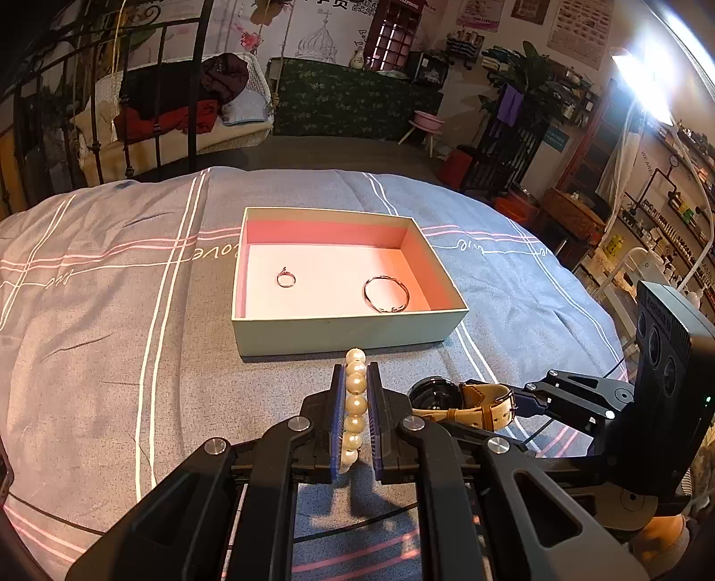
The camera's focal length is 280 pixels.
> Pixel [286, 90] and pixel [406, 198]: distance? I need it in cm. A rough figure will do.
214 cm
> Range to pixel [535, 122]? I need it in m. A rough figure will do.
1.52 m
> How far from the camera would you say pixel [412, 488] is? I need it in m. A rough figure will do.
0.16 m
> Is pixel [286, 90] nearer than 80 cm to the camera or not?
No
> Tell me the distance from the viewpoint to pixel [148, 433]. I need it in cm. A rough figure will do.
14 cm
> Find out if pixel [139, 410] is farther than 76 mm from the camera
Yes
